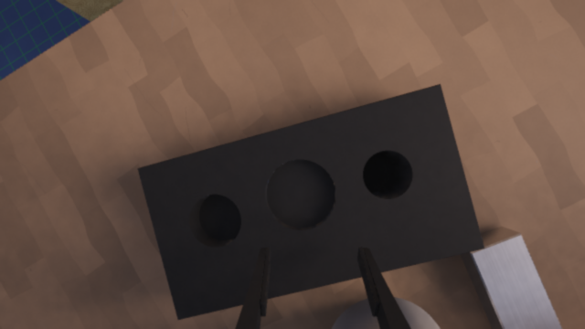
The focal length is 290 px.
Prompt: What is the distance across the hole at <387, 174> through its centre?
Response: 2.5 centimeters

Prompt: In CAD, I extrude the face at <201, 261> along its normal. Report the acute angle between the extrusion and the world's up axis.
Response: 0 degrees

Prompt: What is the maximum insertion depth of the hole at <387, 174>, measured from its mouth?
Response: 3.5 centimeters

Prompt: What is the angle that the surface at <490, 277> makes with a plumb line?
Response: 90 degrees

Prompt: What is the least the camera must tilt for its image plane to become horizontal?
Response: 4 degrees

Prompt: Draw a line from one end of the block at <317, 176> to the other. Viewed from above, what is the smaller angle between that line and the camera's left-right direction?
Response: 15 degrees

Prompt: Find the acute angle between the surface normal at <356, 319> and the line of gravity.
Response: 90 degrees

